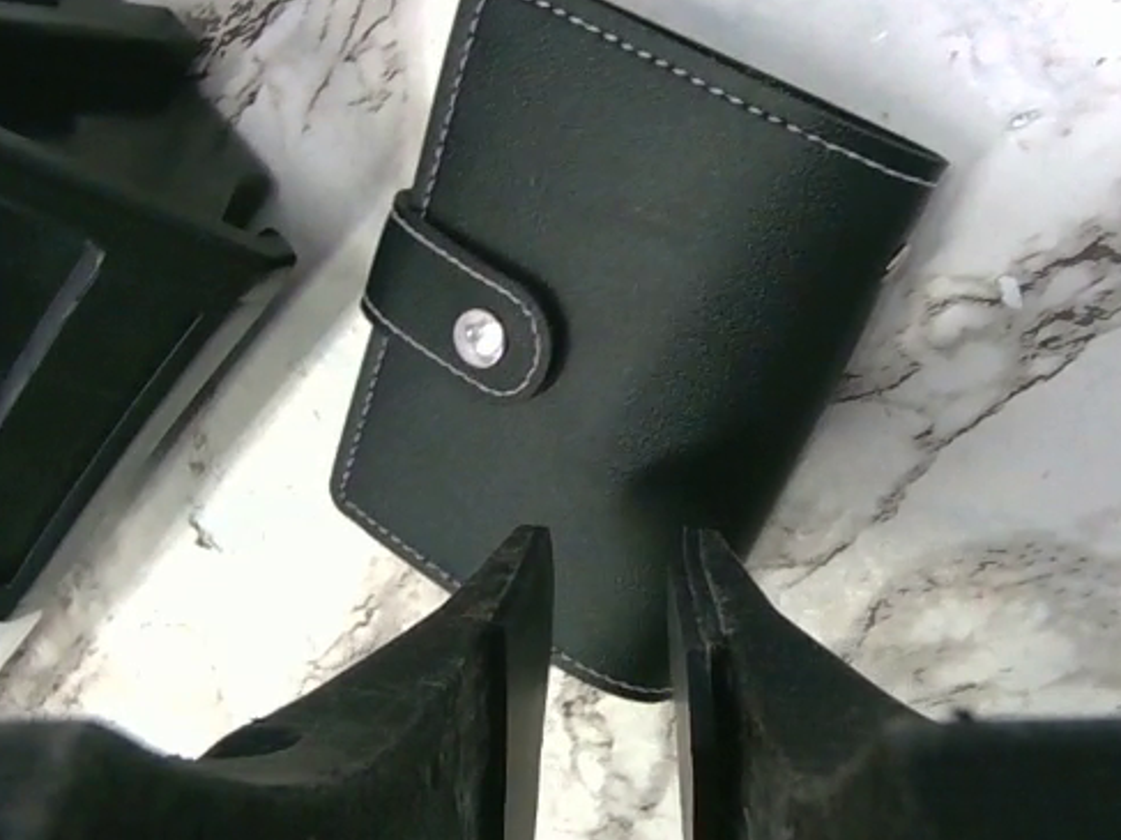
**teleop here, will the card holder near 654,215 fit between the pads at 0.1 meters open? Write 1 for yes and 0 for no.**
1

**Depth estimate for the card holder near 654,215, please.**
0.146 meters

